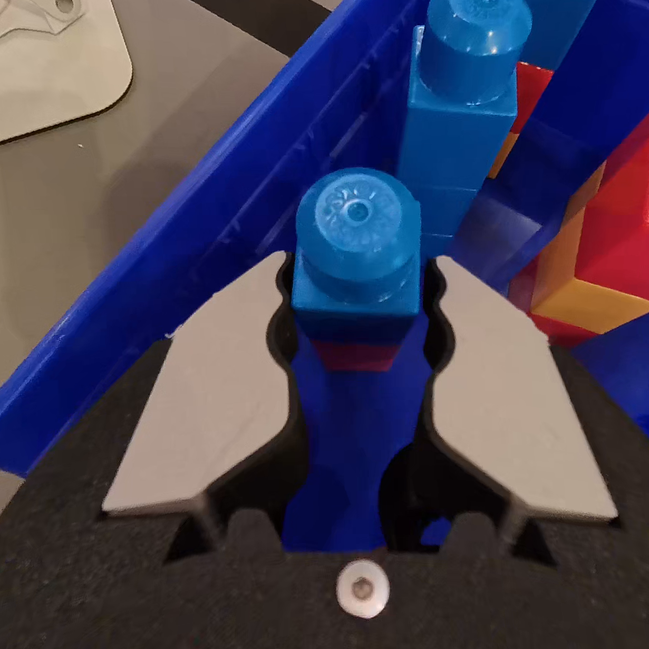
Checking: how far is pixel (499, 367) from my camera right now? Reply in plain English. From the look of it, pixel (499, 367) is 84 millimetres from the camera.
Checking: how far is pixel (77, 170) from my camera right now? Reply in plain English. From the look of it, pixel (77, 170) is 252 millimetres from the camera.
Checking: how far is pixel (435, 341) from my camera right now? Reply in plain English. From the look of it, pixel (435, 341) is 102 millimetres from the camera.
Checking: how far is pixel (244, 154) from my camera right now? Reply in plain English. From the look of it, pixel (244, 154) is 137 millimetres from the camera.
